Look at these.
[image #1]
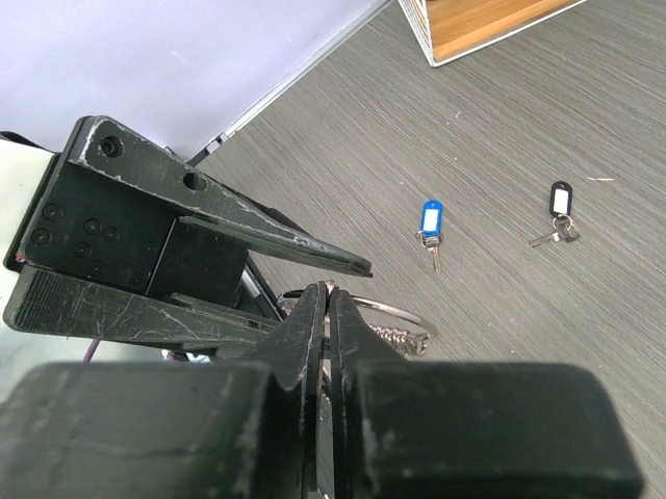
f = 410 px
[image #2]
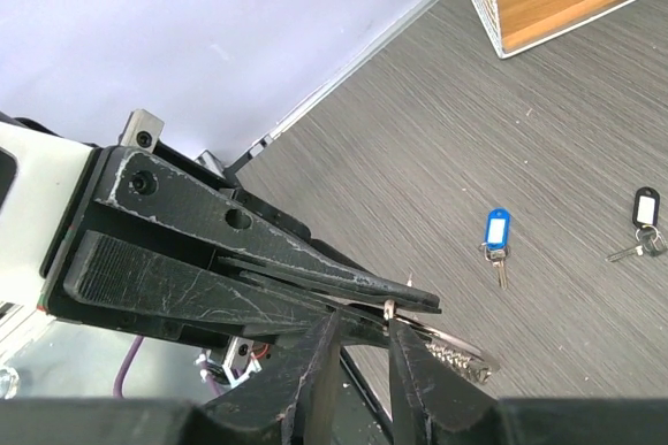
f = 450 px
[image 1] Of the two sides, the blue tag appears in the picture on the right.
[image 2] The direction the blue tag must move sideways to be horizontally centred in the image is left.
